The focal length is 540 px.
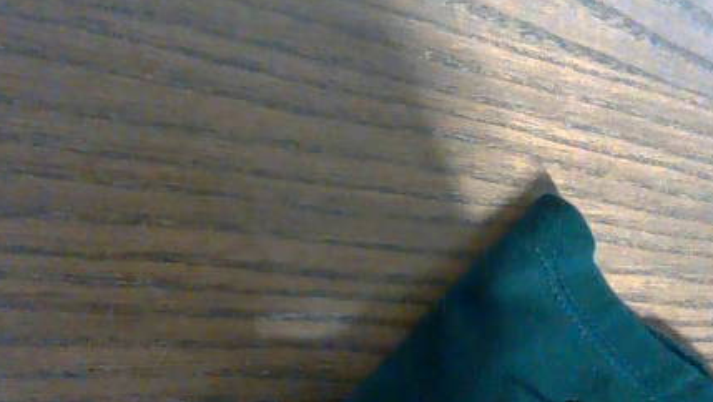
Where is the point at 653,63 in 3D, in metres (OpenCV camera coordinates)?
(0.083, -0.038, 0.145)

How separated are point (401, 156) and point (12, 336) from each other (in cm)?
7.8

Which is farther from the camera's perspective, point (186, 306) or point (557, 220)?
point (557, 220)

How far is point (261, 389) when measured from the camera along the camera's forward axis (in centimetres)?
10.7

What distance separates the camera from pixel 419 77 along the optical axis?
4.73 inches

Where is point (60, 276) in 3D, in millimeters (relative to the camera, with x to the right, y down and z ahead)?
(-50, 13, 96)

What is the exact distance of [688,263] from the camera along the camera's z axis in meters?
0.150

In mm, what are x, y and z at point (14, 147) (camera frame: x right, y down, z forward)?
(-56, -9, 95)

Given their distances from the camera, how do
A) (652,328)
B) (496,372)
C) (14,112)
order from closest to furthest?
(14,112), (496,372), (652,328)

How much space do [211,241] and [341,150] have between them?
32 mm

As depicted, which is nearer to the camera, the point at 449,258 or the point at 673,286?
the point at 449,258

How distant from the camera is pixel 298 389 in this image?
11.0 centimetres

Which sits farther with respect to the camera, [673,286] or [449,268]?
[673,286]

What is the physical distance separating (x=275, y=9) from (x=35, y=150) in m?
0.049

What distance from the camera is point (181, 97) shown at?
4.07 inches

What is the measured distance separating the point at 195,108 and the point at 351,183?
0.109 ft

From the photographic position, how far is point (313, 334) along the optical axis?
0.364 ft

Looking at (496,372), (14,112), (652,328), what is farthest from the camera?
(652,328)

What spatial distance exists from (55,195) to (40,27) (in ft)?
0.091

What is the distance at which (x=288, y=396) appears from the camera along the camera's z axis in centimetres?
10.9

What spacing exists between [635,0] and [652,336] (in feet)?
0.297

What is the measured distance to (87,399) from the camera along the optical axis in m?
0.097

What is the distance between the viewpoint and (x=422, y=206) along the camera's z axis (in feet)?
0.394
